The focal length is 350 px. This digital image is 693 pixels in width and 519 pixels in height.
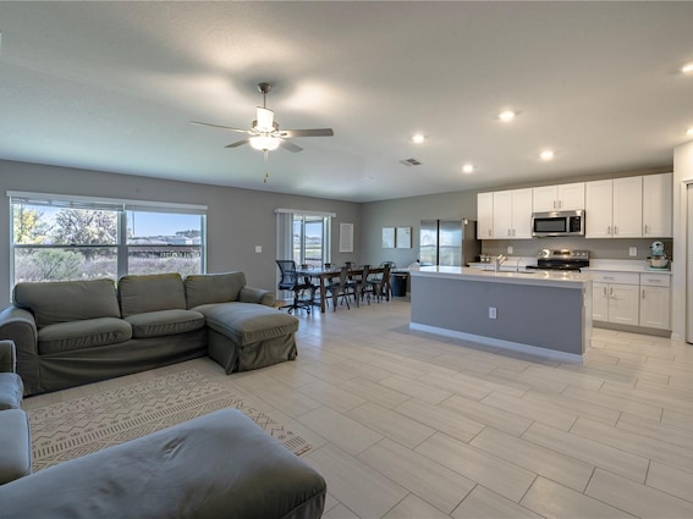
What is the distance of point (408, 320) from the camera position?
5.75m

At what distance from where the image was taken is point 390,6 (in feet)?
6.22

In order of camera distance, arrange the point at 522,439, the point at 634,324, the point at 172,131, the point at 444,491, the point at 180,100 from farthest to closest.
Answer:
the point at 634,324 > the point at 172,131 > the point at 180,100 > the point at 522,439 > the point at 444,491

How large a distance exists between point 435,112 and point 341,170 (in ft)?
8.84

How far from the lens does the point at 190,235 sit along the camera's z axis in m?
6.65

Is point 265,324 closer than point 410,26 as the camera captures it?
No

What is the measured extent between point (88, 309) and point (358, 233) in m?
6.96

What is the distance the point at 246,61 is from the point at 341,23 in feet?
2.52

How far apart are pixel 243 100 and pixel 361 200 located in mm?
6364

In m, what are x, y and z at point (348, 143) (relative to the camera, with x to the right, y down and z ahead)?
(0.03, -1.43, 4.36)

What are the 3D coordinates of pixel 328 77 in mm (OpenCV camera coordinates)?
(-141, -1382, 2674)

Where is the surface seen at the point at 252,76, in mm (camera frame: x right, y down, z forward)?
(-706, -1373, 2632)

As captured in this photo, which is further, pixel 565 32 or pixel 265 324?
pixel 265 324

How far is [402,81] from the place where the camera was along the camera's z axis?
2.74m

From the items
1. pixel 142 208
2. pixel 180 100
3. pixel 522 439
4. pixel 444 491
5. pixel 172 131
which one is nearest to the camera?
pixel 444 491

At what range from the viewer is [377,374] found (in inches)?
133

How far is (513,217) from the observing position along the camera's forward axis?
253 inches

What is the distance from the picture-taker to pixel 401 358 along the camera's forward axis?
385 centimetres

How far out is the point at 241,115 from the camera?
3.42 metres

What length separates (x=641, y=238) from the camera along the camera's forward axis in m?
5.48

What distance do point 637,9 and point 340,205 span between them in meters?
7.49

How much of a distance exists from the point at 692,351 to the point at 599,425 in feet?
9.37
